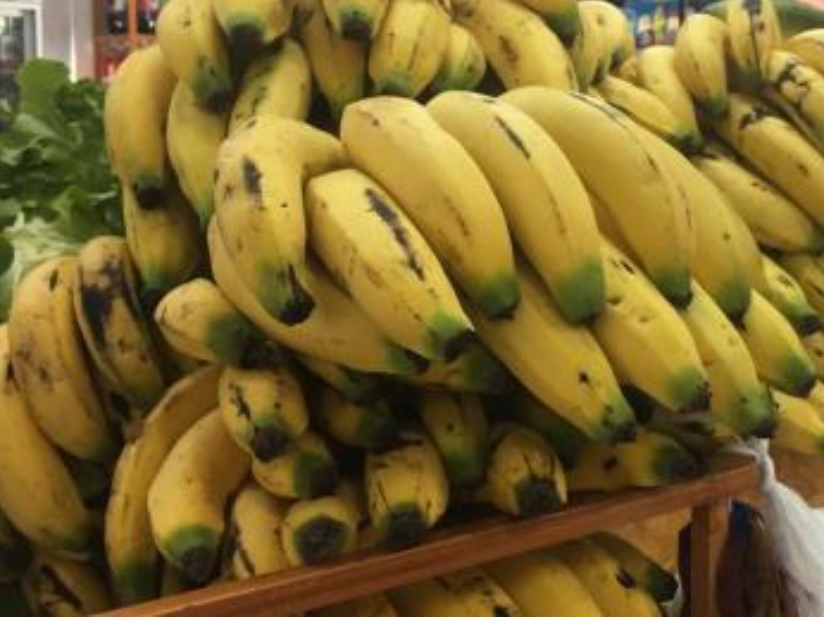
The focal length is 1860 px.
The ripe banana near 139,480 — depth, in m? A rough figure will do. Digits only.
Answer:
1.2
how far away is the yellow banana near 437,194 from the camera in this shot
(in m) A rough figure will do. Digits only.
Answer:
1.2
I need the actual distance from the ripe banana near 139,480 to the yellow banana near 437,194, not the on-screen one. (in m) A rough figure will do. Digits only.
Answer:
0.3
What is the depth value of point 120,401, in m? A rough figure will do. Digits only.
Answer:
1.3
